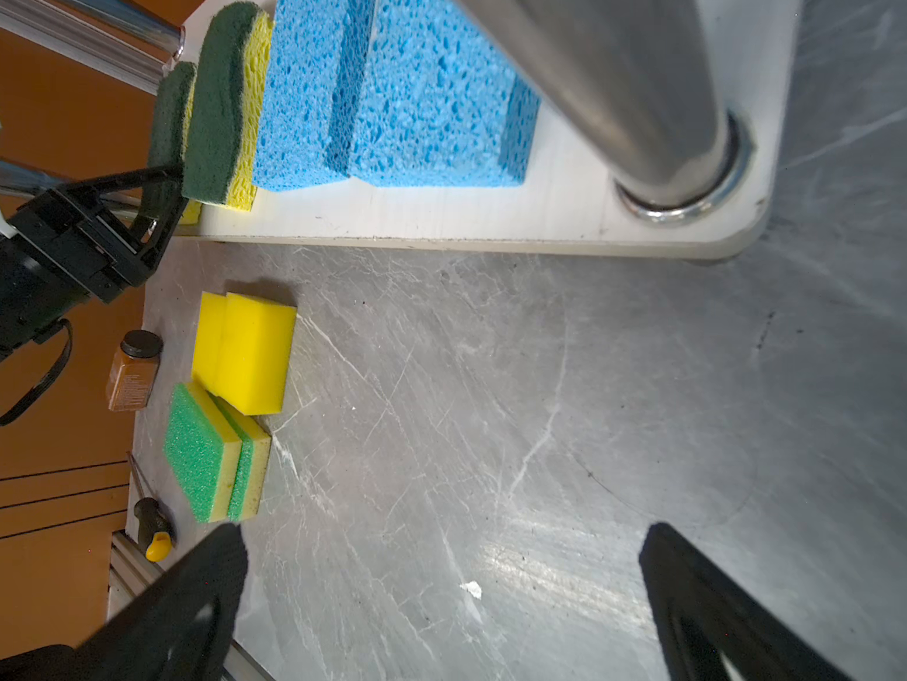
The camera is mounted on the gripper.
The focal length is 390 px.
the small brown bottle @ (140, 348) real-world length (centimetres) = 11
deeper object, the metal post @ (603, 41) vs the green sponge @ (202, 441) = green sponge
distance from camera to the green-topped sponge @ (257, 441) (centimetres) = 33
